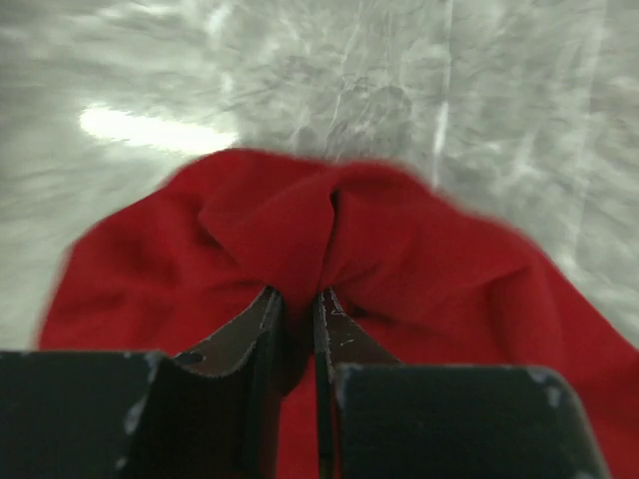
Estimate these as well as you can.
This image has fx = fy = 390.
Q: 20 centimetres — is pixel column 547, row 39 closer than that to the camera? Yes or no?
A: no
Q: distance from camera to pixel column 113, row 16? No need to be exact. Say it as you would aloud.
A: twenty centimetres
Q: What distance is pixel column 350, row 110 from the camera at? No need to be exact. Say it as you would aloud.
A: twenty-three centimetres
